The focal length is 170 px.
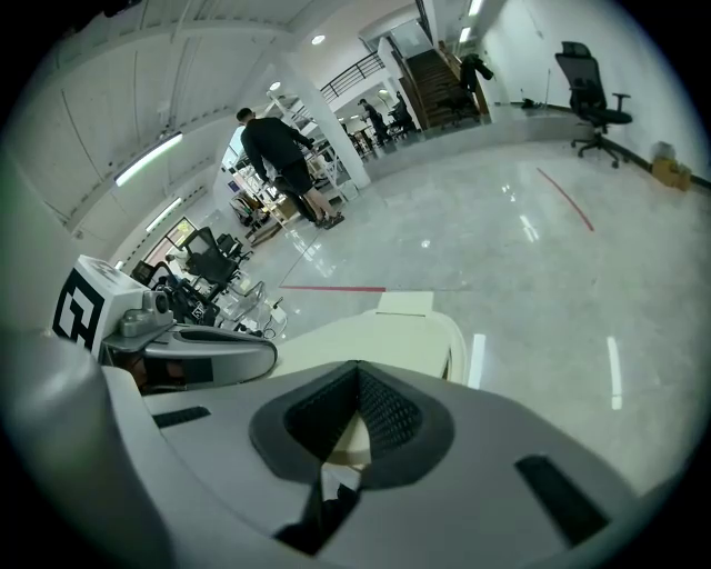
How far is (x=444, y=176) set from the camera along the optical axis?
1.43m

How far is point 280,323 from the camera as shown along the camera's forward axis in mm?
1177

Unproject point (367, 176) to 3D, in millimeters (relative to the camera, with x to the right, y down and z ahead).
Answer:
(158, -1766, 2537)

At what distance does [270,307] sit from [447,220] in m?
1.59

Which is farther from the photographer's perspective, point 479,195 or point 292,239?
point 292,239

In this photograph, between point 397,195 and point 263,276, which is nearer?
point 397,195

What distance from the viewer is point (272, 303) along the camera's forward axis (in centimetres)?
146.9

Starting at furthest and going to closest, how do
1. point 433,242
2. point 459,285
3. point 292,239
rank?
point 292,239, point 433,242, point 459,285

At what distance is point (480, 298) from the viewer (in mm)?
574

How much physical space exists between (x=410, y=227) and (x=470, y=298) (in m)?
0.71

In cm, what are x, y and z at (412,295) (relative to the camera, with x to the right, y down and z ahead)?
(9.9, 2.4, 29.1)

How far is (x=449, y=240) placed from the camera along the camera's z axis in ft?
2.81

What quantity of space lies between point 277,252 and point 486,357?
2891 mm

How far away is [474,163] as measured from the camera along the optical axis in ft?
4.28

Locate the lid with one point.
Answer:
(390,333)

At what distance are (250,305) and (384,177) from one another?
2.63 metres

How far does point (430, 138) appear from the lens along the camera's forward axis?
182.3cm

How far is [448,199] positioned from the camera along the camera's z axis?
44.19 inches
